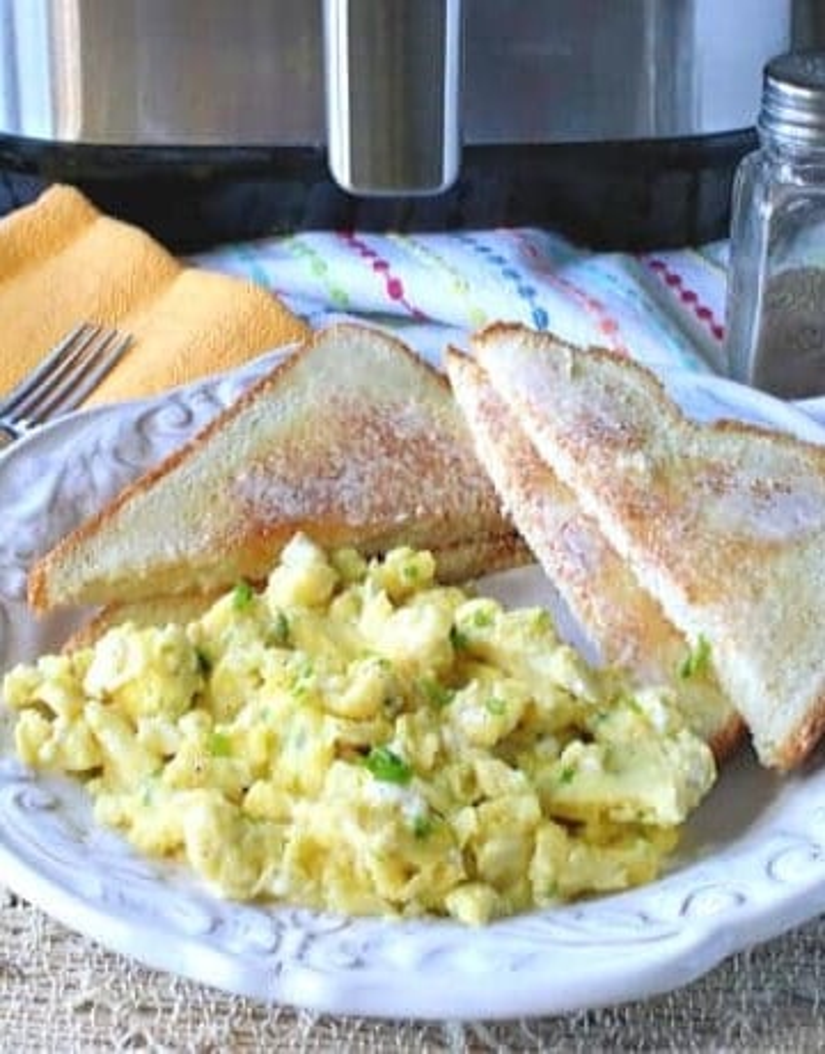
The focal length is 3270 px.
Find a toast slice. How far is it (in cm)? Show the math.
Position in the image: (289, 482)
Edge pixels: (33, 569), (464, 427)
Size in pixels = sqrt((464 - 33)^2 + (569 - 427)^2) = 454 px
Physical size: about 11.9 cm
Distance = focal length * physical size / size in pixels = 3270 * 11.9 / 454 = 85.7 cm
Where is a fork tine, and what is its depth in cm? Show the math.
Position in the image: (81, 374)
Edge pixels: (33, 422), (122, 333)
Size in pixels = sqrt((122 - 33)^2 + (422 - 333)^2) = 126 px
Physical size: about 3.7 cm
Distance = focal length * physical size / size in pixels = 3270 * 3.7 / 126 = 96.0 cm
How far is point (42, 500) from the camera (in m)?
0.864
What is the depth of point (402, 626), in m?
0.768
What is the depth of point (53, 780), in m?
0.771
